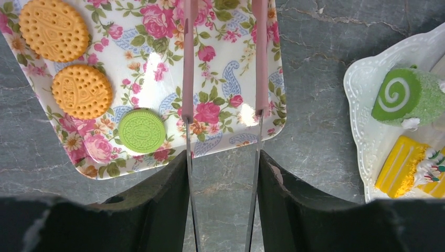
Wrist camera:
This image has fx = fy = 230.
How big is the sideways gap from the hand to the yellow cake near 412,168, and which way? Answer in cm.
Just about 21.0 cm right.

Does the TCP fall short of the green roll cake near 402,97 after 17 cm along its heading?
Nope

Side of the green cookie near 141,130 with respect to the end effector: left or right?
Easy: left.

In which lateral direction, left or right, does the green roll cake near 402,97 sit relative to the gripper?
I'd say right.

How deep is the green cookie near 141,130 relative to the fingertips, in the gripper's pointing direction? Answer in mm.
The green cookie near 141,130: 56 mm.

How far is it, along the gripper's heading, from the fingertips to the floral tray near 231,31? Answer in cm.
About 11.6 cm along the axis.

